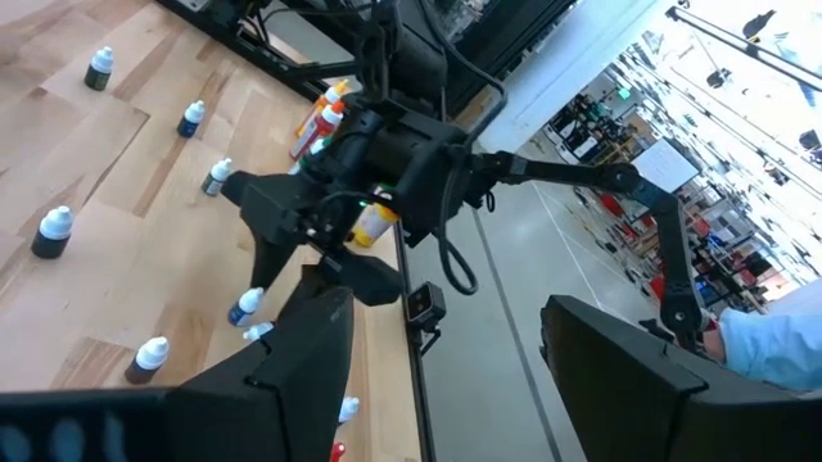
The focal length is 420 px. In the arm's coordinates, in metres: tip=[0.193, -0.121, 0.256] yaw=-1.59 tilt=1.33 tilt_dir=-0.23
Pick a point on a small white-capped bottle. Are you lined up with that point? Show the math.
Small white-capped bottle: pixel (49, 243)
Where the gripper would land if lowered straight down: below the picture
Offset right in the picture ≈ -0.143 m
Offset up in the picture ≈ 0.153 m
Picture right, in the arm's axes = (cos(yaw), sin(yaw)) = (cos(-1.59), sin(-1.59)) = (-0.019, -1.000)
Picture up, in the arm's axes = (-sin(yaw), cos(yaw)) = (1.000, -0.019)
Move = offset right · picture right + offset up · picture up = -0.143 · (-0.019, -1.000) + 0.153 · (1.000, -0.019) = (0.156, 0.140) m
New position = tip + move = (0.193, -0.121) + (0.156, 0.140) = (0.349, 0.019) m
Distance to move = √(0.156² + 0.140²) = 0.210 m
Lined up (within 0.02 m)? 0.210 ≥ 0.02, so no
